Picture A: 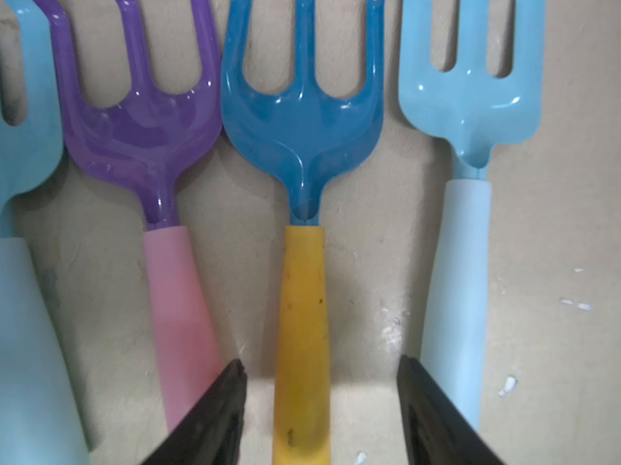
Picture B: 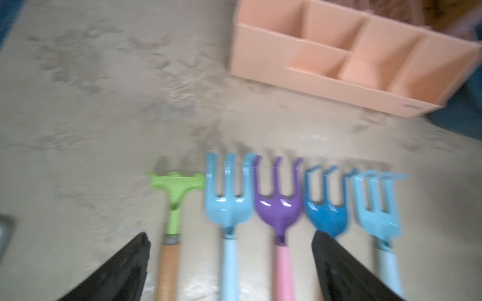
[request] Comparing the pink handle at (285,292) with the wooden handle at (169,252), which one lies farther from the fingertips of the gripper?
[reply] pink handle
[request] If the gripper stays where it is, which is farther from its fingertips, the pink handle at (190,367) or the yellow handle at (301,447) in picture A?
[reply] pink handle
